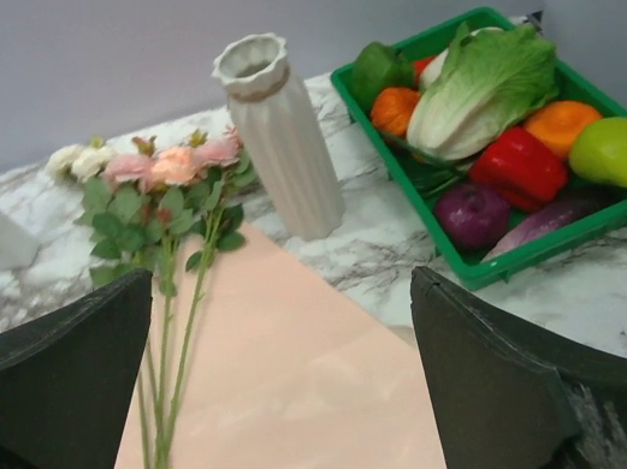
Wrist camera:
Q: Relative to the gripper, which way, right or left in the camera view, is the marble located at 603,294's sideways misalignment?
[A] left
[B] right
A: B
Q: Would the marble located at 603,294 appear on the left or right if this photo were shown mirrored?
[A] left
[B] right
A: A
